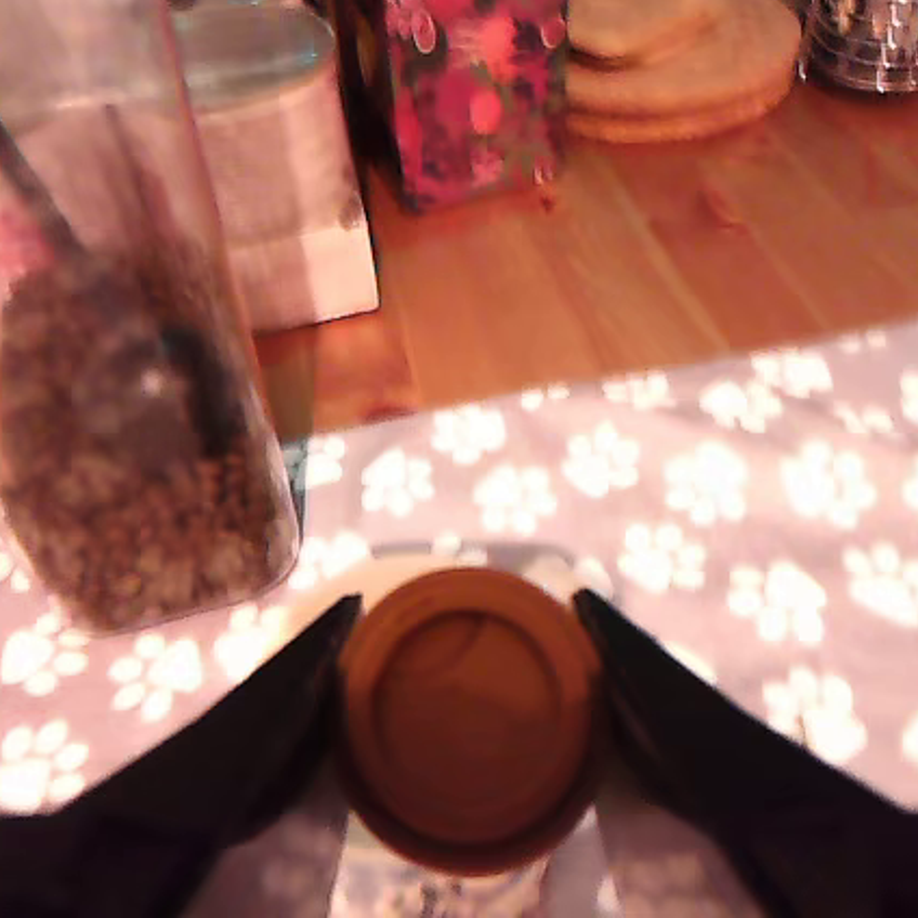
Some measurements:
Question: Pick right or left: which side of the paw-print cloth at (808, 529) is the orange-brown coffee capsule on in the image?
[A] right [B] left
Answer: B

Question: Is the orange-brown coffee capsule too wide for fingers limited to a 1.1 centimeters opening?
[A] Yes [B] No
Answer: A

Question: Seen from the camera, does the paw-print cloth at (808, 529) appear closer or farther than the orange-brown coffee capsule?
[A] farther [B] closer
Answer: A

